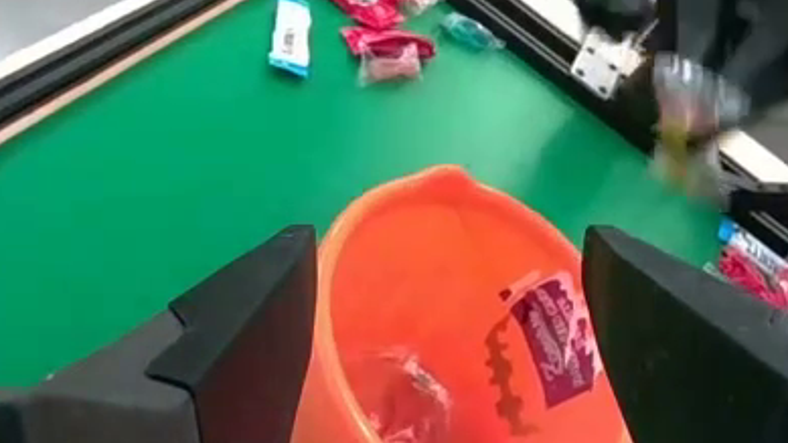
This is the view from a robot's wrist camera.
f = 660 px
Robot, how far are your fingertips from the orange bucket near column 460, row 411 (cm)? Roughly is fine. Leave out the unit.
31
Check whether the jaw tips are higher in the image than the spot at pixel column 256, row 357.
yes
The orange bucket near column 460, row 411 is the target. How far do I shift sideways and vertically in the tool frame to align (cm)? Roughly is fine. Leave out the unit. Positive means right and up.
3, -22
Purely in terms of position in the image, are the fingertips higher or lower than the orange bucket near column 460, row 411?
higher
